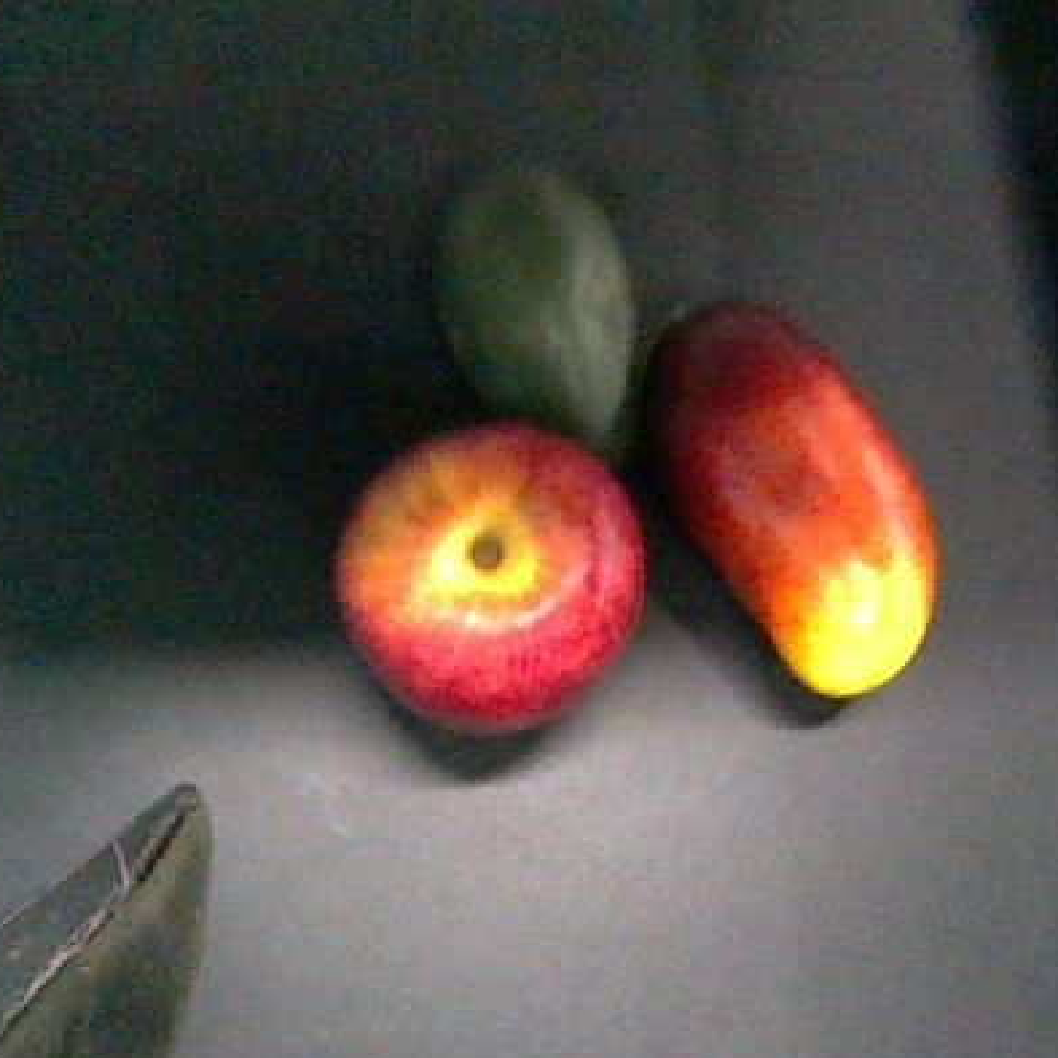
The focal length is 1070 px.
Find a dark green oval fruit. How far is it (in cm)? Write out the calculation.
Pixel: (538, 296)
Edge pixels: (436, 307), (635, 307)
Apparent size = 635 - 436 = 199 px
True size ~ 5.9 cm
Depth = focal length * true size / apparent size = 1070 * 5.9 / 199 = 31.7 cm
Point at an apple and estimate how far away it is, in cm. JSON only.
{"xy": [490, 573], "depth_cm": 26.0}
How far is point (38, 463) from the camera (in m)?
0.32
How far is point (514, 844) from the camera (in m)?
0.30
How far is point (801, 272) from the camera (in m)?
0.37
